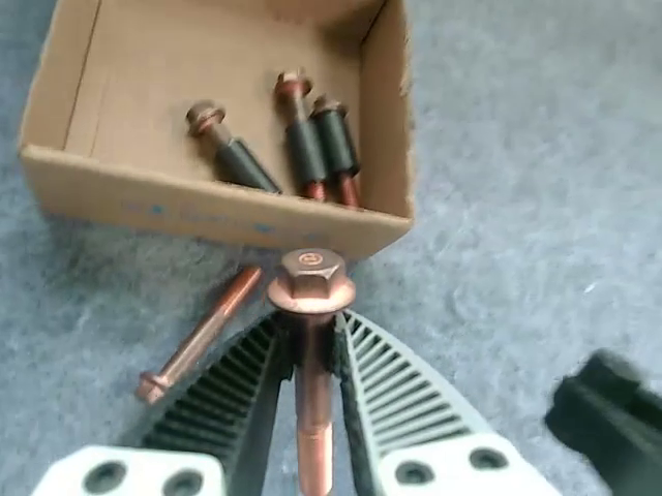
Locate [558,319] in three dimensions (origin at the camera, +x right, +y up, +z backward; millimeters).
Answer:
(137, -43, -282)

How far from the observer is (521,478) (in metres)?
0.071

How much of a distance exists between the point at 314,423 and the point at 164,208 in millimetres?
110

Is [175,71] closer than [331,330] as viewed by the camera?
No

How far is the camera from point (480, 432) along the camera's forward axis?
0.270 ft

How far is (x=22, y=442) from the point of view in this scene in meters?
0.171

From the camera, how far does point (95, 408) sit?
0.183m

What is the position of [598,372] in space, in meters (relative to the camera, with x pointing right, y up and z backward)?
(0.087, -0.040, -0.152)

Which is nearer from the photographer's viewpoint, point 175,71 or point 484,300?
point 175,71

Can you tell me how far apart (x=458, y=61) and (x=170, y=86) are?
0.200 metres

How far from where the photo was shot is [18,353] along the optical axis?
0.591 feet

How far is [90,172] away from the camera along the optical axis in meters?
0.163

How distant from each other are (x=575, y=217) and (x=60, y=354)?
1.019ft

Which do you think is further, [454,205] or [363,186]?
[454,205]

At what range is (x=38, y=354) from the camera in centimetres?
18.3

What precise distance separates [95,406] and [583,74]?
41.0 centimetres

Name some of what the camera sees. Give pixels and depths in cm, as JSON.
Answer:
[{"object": "bolt", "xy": [311, 284], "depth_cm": 11.1}, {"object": "cardboard box", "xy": [221, 211], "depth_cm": 19.0}]

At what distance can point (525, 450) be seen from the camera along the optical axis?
0.244m
